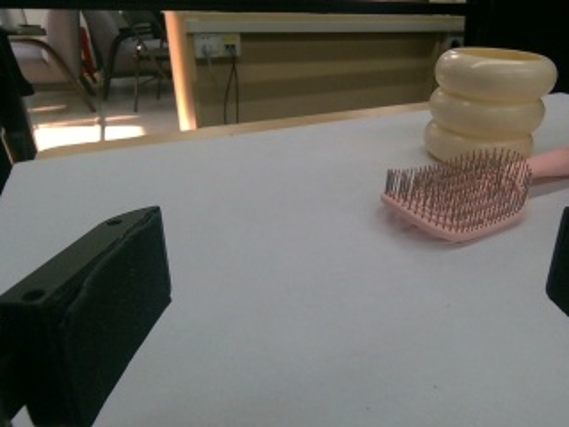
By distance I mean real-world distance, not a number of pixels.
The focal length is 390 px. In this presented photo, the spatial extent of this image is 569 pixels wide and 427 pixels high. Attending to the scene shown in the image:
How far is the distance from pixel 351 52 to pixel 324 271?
64.42 inches

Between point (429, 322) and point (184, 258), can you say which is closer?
point (429, 322)

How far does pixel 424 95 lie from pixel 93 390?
6.781 feet

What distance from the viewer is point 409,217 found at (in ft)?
0.860

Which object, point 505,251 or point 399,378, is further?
point 505,251

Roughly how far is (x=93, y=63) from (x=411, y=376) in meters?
4.155

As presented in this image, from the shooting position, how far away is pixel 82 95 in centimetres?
311.2

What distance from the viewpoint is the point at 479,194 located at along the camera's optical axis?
0.880 ft

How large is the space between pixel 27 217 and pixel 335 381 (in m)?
0.250

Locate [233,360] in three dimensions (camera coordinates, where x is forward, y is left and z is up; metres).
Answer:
(0.176, 0.022, -0.066)

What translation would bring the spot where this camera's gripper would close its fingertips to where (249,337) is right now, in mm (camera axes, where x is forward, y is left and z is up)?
(77, 35, -57)

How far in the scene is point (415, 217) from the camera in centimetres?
25.9

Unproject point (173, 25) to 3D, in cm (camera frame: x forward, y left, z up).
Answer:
(162.8, 45.4, 77.5)

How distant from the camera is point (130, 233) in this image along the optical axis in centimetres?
7.9

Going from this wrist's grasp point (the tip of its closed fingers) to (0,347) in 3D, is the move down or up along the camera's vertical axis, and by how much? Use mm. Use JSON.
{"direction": "down", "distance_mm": 19}

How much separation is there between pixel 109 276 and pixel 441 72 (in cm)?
34.9

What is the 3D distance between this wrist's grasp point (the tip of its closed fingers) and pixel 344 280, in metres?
0.118

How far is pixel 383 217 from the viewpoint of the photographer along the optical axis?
0.282m

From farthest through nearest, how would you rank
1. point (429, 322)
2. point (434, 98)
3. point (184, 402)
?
point (434, 98), point (429, 322), point (184, 402)

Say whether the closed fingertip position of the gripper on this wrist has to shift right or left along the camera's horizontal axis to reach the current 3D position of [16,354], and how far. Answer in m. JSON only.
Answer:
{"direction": "left", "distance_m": 0.059}

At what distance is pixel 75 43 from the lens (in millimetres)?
3104

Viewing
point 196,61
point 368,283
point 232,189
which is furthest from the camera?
point 196,61

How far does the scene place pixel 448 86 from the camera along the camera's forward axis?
332mm

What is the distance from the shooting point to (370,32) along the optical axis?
164.6 centimetres

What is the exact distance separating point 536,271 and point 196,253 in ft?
0.694

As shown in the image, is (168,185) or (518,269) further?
(168,185)

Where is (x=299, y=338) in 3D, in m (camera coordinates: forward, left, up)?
(0.186, -0.008, -0.060)
